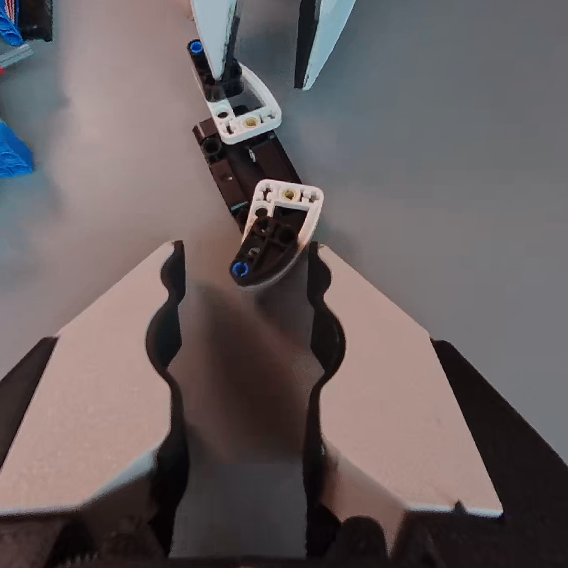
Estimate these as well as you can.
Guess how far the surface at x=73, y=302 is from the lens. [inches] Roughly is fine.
about 6 inches
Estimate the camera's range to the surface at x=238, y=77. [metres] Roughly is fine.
about 0.16 metres
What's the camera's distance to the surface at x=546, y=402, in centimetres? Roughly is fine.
about 15 centimetres
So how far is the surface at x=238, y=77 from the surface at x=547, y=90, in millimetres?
about 119 millimetres
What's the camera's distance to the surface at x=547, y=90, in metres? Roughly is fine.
about 0.18 metres
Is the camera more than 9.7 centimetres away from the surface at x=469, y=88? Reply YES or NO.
YES
